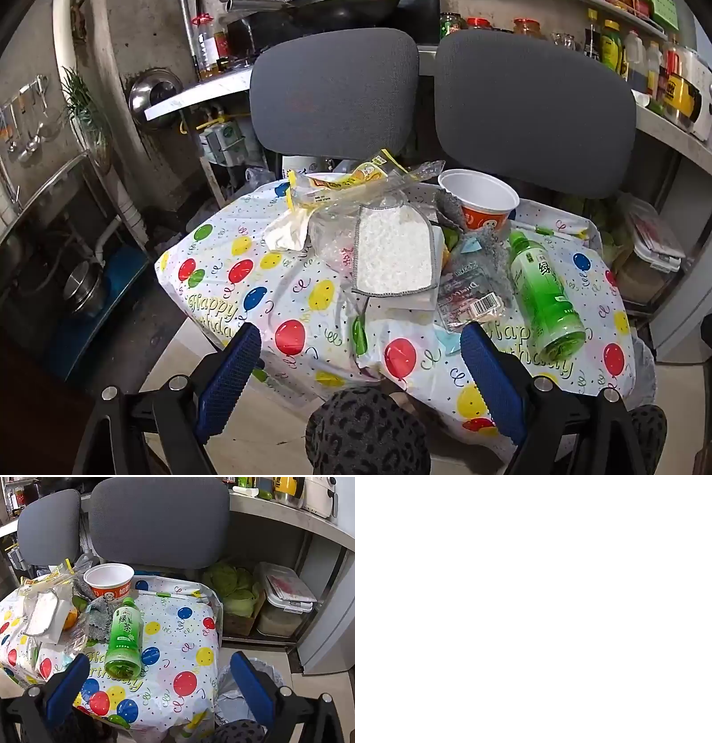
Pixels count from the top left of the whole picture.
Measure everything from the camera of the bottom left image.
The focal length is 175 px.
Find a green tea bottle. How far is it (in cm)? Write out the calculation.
Position in the image: (124, 636)
Endpoints: (109, 637), (141, 639)
Size in pixels = sqrt((141 - 109)^2 + (639 - 637)^2) = 32 px
Actual size ≈ 6.2 cm
Depth = focal length * actual size / size in pixels = 175 * 6.2 / 32 = 33.9 cm
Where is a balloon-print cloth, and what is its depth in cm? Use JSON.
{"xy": [176, 643], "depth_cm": 36.3}
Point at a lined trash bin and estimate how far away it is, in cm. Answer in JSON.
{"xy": [231, 702], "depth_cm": 56.3}
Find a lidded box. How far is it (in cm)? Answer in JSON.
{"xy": [284, 601], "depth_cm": 59.8}
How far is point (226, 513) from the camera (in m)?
0.359
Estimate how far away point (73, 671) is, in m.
0.087
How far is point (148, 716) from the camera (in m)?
0.253
